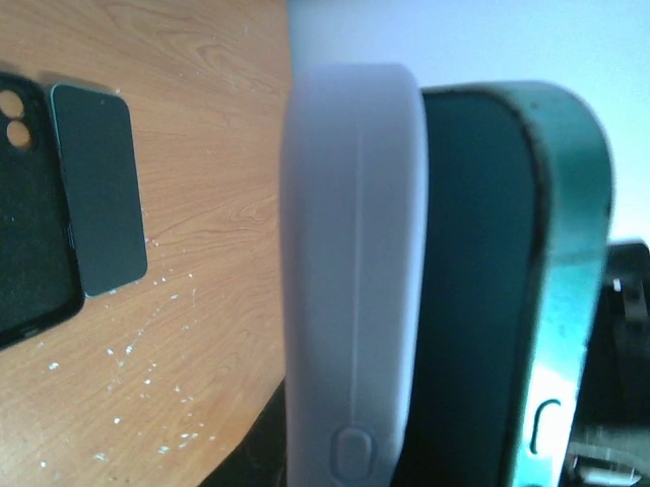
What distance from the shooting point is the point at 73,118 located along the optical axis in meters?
0.266

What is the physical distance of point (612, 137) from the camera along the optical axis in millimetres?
703

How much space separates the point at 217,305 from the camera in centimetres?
46.9

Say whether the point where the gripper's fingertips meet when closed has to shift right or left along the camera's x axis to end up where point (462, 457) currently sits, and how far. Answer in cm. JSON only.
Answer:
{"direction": "right", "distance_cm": 1.9}

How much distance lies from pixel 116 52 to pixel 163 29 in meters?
0.079

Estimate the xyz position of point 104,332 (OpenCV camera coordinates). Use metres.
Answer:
(-0.165, 0.066, 0.299)

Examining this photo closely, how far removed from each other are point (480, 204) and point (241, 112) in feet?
1.764

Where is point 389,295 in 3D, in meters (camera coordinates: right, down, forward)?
(0.008, 0.006, 0.048)

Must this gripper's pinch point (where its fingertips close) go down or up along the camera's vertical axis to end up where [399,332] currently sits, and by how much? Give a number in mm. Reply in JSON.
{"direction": "up", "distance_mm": 24}

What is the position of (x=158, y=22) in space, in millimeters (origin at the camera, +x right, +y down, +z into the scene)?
(-154, -210, 372)

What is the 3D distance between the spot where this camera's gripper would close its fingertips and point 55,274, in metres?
0.236

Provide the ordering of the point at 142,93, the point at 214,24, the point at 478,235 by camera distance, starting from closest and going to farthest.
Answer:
the point at 478,235 < the point at 142,93 < the point at 214,24

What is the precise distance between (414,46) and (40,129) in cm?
68.9

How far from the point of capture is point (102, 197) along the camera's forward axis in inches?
11.40

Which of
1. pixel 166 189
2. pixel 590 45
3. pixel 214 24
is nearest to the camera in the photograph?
pixel 166 189

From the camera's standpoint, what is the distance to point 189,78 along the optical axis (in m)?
0.420

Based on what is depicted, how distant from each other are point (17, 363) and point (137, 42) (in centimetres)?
27.0

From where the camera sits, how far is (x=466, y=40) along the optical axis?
0.731 m

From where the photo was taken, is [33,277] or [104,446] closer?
[33,277]

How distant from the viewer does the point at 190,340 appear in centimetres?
41.0

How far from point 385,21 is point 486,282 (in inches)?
32.73

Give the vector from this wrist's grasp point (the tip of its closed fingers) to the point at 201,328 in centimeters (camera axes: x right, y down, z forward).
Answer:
(-13.2, 5.6, 33.7)

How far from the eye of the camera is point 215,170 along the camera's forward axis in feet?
1.545

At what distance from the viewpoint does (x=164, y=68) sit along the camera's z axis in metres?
0.377

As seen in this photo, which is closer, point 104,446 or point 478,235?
point 478,235

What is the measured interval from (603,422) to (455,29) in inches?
28.93

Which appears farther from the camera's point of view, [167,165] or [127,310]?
[167,165]
